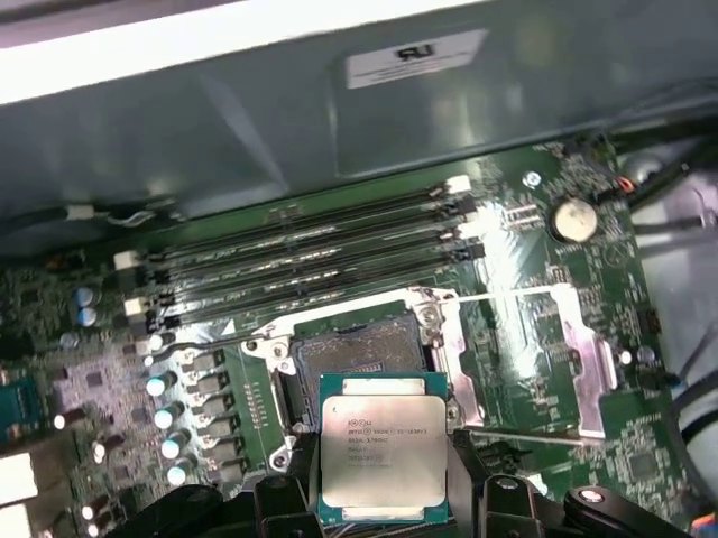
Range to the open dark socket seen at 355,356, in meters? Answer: 0.21
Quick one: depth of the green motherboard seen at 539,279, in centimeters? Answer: 21
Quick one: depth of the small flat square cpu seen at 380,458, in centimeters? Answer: 15
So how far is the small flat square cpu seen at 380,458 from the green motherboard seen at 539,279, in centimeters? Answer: 12
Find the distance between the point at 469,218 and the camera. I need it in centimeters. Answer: 20
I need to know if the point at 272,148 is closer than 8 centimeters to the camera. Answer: No.
